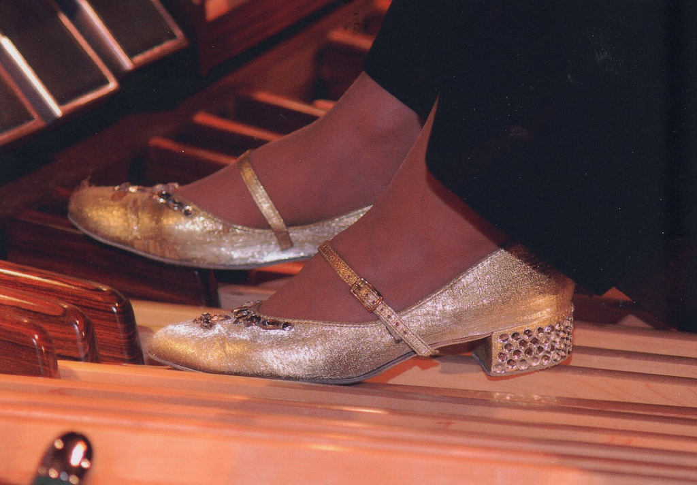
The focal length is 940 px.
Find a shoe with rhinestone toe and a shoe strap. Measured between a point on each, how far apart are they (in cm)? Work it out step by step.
Shoe with rhinestone toe: at (389, 340), depth ≈ 54.6 cm
Shoe strap: at (374, 302), depth ≈ 54.2 cm
Difference in the image plane ≈ 2.4 cm
Depth difference = 54.6 - 54.2 = 0.4 cm
Distance = sqrt(difference in the image plane^2 + depth difference^2) = sqrt(2.4^2 + 0.4^2) = 2.4 cm
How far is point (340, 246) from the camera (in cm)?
56.6
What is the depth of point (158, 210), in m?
0.663
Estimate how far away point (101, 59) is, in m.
0.799
